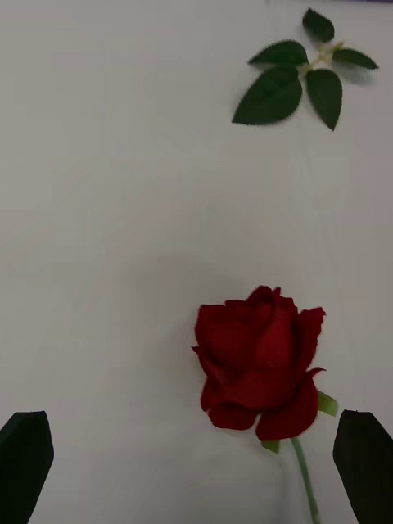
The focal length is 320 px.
(1) The stem at x=313, y=504 to the red flower at x=264, y=354, how far? Reply in plain English.
Solution: The vector from the stem at x=313, y=504 to the red flower at x=264, y=354 has a length of 141 millimeters.
(2) Measure the width of the red flower from the image. Reply in plain English.
Solution: A gripper closing on the red flower needs an opening of about 63 millimeters.
